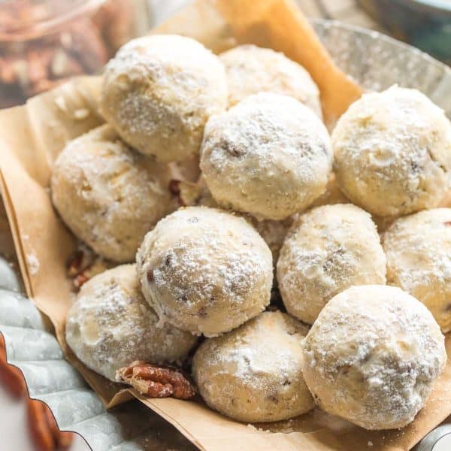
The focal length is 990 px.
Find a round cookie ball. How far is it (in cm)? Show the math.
Location: (373, 357)
Edges: (352, 422), (395, 288)
Apparent size = √((395 - 352)² + (422 - 288)²) = 141 px
Actual size ≈ 3.4 cm
Distance = focal length · actual size / apparent size = 990 · 3.4 / 141 = 23.9 cm
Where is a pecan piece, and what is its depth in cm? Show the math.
Location: (156, 380)
Edges: (116, 371), (195, 389)
Apparent size = √((195 - 116)² + (389 - 371)²) = 81 px
Actual size ≈ 2.1 cm
Distance = focal length · actual size / apparent size = 990 · 2.1 / 81 = 25.7 cm
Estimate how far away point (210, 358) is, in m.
0.26
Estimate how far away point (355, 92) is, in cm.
31.5
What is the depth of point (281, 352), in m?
0.26
